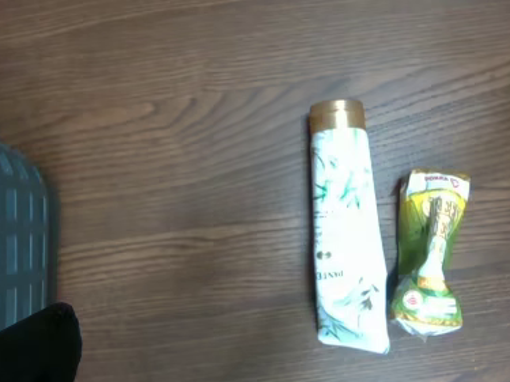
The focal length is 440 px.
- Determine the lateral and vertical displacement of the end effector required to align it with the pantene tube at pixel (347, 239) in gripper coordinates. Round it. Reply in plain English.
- The alignment correction needed for the pantene tube at pixel (347, 239) in gripper coordinates is 4 cm to the right and 14 cm down.
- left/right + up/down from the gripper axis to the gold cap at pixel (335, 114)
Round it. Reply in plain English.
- To line the gripper up with the gold cap at pixel (335, 114) in its own frame, it should move 3 cm to the right and 5 cm down.
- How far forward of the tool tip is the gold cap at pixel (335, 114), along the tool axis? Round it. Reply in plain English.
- For the fingertips to be even with the gold cap at pixel (335, 114), the arm must advance 29 cm.
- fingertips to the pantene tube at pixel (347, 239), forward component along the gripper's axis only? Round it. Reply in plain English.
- Counting only the direction the gripper points, the pantene tube at pixel (347, 239) is ahead of the jaw tips by 23 cm.
